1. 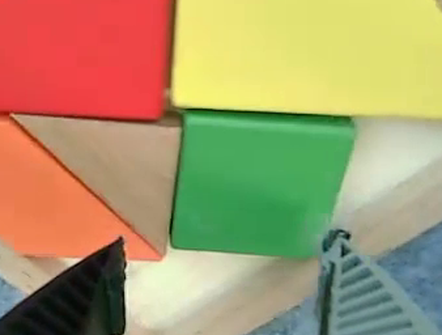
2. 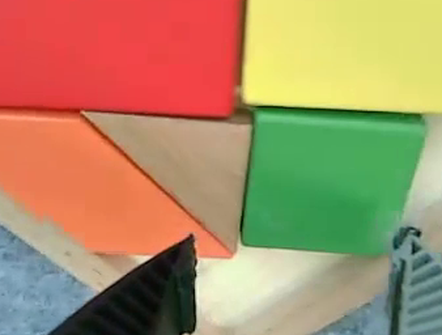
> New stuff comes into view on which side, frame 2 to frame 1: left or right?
right
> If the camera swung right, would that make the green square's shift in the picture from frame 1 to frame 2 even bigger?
no
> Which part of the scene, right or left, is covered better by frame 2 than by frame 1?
left
